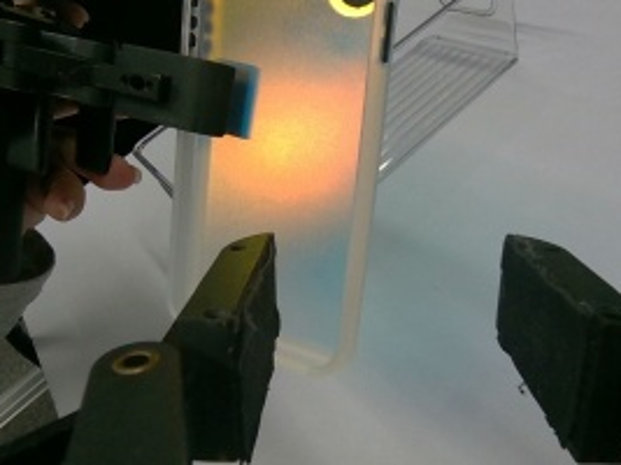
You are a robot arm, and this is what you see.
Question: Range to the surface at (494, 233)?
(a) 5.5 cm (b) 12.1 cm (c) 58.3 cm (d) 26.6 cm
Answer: d

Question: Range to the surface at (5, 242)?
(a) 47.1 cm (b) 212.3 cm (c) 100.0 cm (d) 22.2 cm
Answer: d

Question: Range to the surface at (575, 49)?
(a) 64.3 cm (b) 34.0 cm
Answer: b

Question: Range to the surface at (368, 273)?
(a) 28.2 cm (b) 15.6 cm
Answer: a

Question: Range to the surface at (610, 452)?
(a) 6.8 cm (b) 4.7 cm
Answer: a

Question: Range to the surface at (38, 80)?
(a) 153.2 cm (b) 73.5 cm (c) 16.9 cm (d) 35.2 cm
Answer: c

